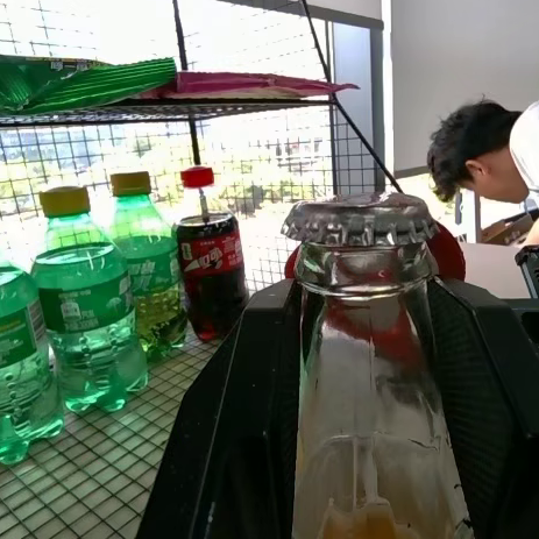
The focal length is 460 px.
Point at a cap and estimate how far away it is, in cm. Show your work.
Pixel: (366, 219)
Endpoints: (284, 222), (432, 217)
Size in pixels = √((432 − 284)² + (222 − 217)²) = 148 px
Physical size ≈ 3.0 cm
Distance = focal length × physical size ÷ size in pixels = 460 × 3.0 ÷ 148 = 9.3 cm
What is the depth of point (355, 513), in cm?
9.5
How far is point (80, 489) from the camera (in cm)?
26.2
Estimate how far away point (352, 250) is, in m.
0.088
